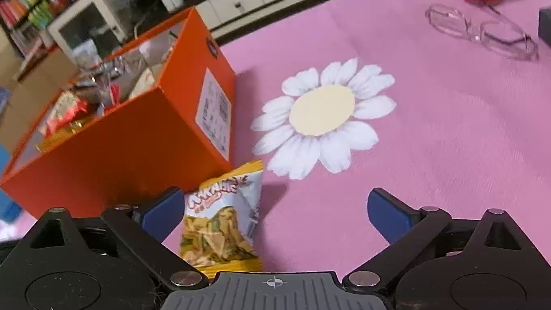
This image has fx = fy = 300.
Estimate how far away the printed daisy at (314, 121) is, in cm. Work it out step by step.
Physical span: about 11.4 cm
Endpoints: (266, 131), (395, 105)
Span in pixels = sqrt((395 - 266)^2 + (131 - 105)^2) = 132 px
Distance from the camera = focal length * physical span / span in pixels = 300 * 11.4 / 132 = 25.9 cm
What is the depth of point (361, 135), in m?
0.224
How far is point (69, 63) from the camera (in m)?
1.376
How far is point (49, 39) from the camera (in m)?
1.448
